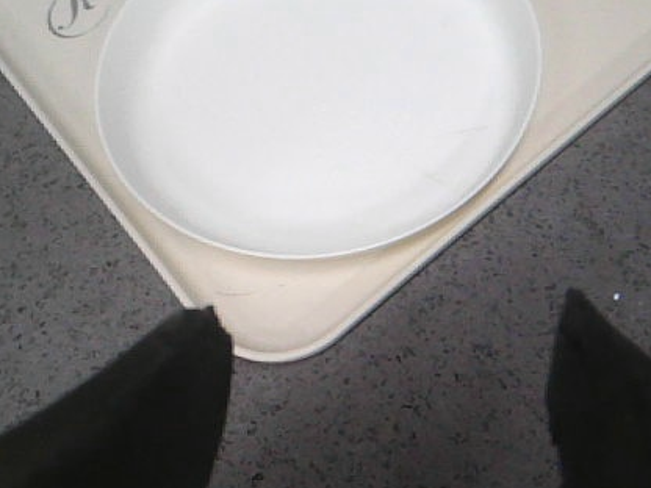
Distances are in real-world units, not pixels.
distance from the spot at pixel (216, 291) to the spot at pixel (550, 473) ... 0.135 metres
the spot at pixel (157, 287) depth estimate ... 0.304 metres
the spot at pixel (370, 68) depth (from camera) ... 0.330 metres
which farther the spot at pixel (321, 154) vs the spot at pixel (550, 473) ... the spot at pixel (321, 154)
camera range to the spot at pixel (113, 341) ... 0.298 metres
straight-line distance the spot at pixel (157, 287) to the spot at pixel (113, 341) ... 0.025 metres
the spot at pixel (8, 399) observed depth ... 0.294 metres
